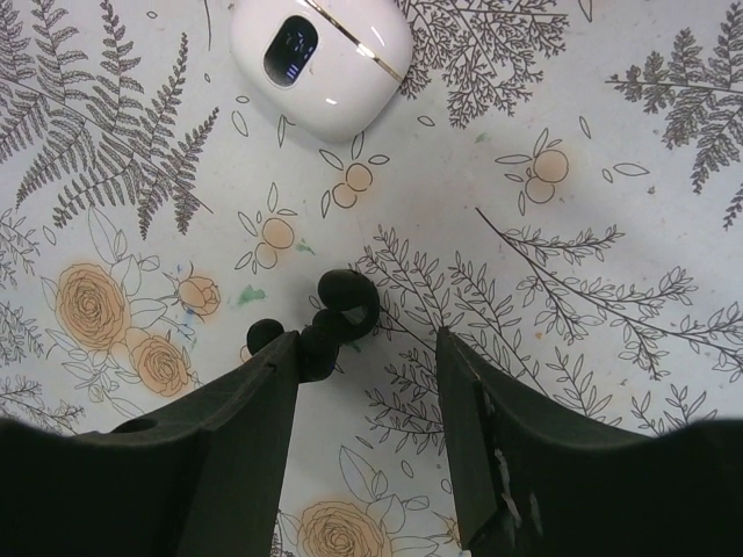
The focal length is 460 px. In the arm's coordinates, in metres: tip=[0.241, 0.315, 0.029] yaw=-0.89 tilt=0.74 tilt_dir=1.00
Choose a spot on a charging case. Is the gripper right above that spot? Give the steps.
Charging case: at (329, 60)
Spot straight below the gripper: (379, 330)
Gap right in the image: about -0.008 m
Gap up in the image: about 0.084 m
Image right, in the arm's axes = (cos(yaw), sin(yaw)) = (cos(-0.89), sin(-0.89)) = (0.629, -0.777)
Image up, in the arm's axes = (-sin(yaw), cos(yaw)) = (0.777, 0.629)
Move = gap right * image right + gap up * image up = -0.008 * (0.629, -0.777) + 0.084 * (0.777, 0.629) = (0.060, 0.059) m
Goal = tip + move = (0.241, 0.315) + (0.060, 0.059) = (0.301, 0.374) m
Distance to move = sqrt(0.060^2 + 0.059^2) = 0.084 m
Lined up (within 0.02 m)? 0.084 >= 0.02, so no
